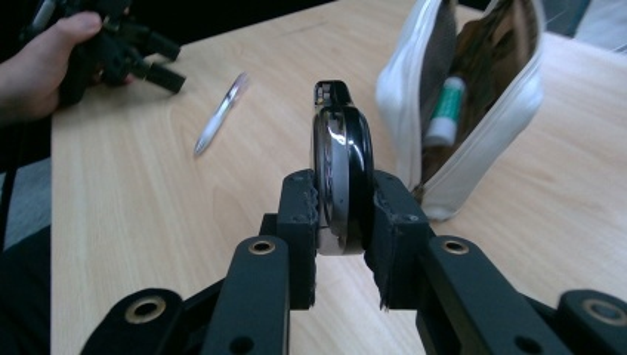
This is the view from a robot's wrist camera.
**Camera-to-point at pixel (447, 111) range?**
About 277 mm.

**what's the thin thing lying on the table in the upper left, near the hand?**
It's a silver pen.

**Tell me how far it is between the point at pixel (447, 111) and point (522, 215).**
About 103 mm.

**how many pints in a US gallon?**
8 pints

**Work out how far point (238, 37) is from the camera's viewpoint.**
About 496 mm.

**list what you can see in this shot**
gripper jaws, shiny black rounded object, pen, open white pouch, green and white tube, hand holding a black device, wooden table

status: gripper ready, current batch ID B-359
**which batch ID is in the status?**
B-359

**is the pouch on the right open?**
Yes, the pouch is open.

